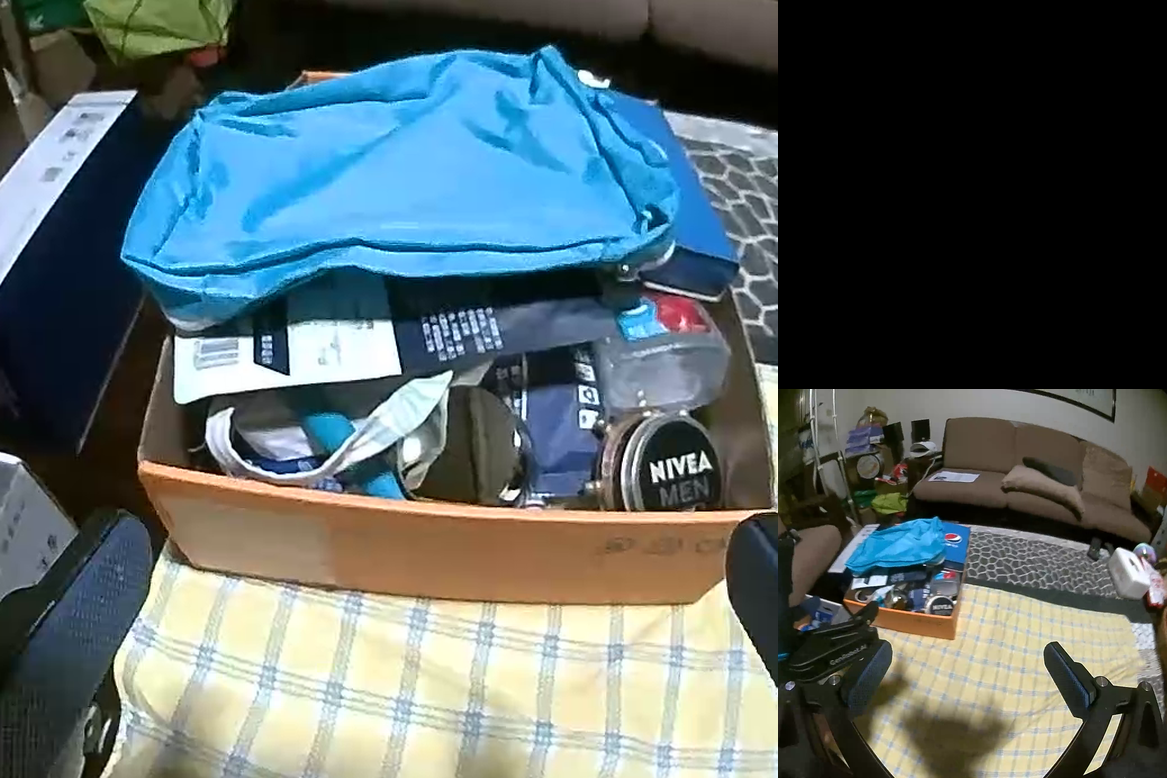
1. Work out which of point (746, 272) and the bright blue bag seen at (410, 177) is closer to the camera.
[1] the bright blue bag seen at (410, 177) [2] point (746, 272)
[1]
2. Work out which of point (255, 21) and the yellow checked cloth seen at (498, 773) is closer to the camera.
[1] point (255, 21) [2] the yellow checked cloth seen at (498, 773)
[2]
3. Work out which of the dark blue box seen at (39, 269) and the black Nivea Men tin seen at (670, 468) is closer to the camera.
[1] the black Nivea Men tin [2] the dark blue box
[1]
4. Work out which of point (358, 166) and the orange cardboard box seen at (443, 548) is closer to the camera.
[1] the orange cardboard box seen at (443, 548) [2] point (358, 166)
[1]
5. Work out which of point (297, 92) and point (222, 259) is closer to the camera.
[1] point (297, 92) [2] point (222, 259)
[2]
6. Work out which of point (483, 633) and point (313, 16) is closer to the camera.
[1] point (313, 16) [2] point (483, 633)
[2]
